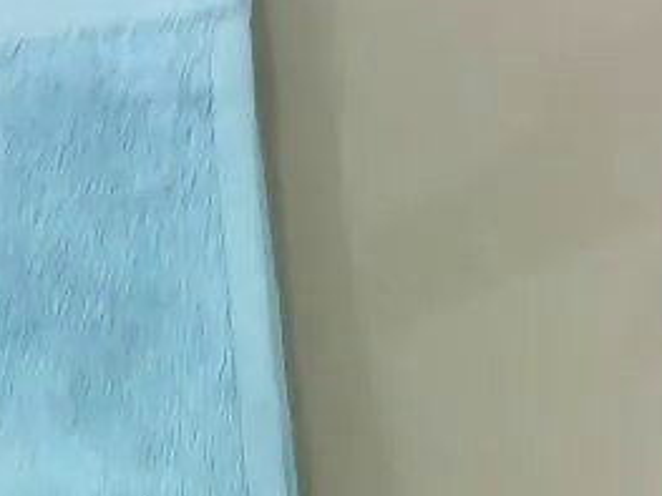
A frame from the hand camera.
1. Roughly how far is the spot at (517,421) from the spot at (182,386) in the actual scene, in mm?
74 mm.
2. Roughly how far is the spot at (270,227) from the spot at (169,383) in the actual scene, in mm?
40 mm.
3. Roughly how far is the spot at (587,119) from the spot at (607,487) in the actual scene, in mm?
84 mm.
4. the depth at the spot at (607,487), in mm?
202 mm.
